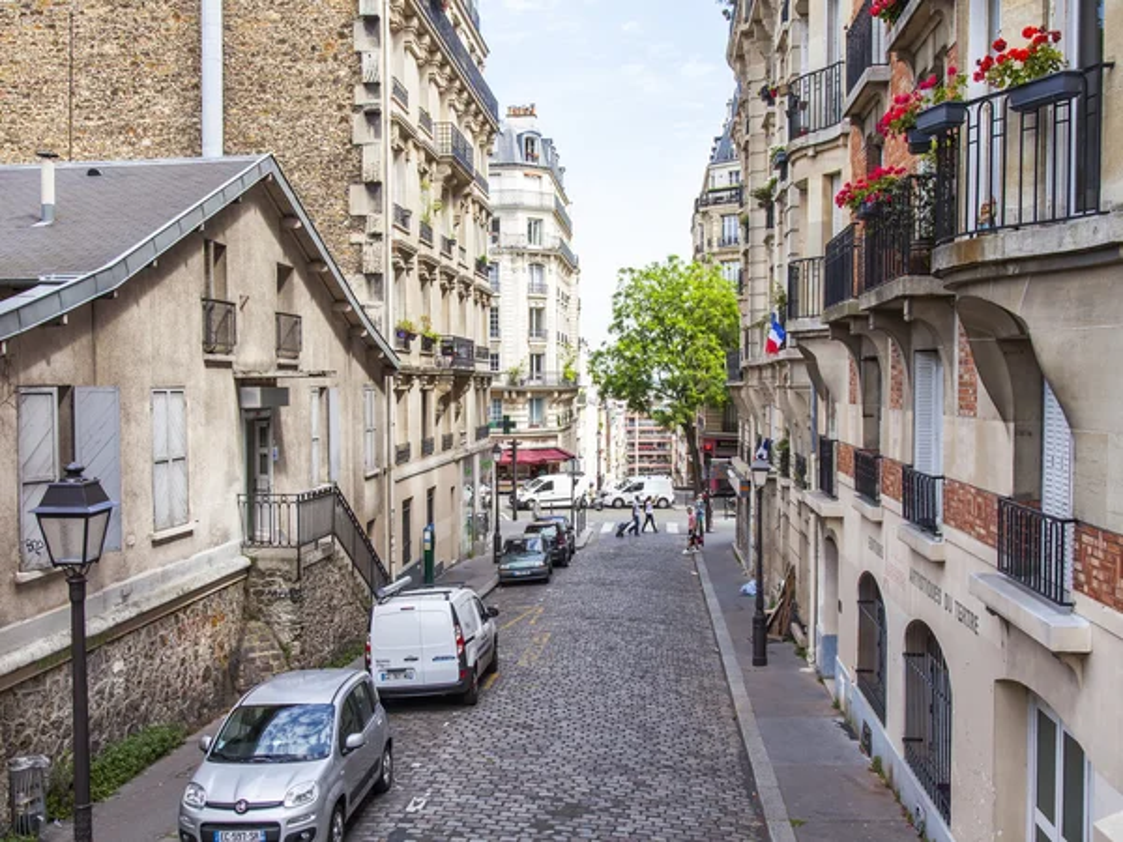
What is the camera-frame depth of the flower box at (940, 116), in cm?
839.5
